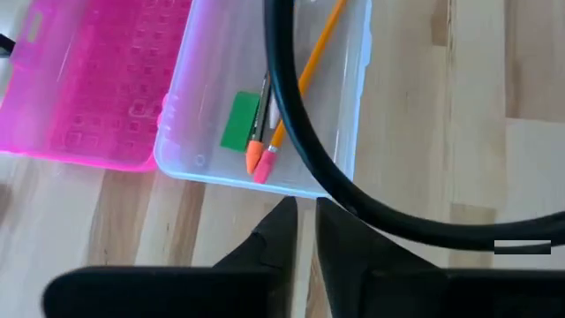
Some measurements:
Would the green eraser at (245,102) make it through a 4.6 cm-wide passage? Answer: Yes
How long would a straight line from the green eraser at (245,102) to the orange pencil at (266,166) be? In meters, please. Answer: 0.055 m
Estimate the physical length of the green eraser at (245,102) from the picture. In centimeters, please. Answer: 4.7 cm
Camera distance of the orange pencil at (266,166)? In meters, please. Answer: 0.211 m
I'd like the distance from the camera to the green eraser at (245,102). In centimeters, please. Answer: 22.5 cm
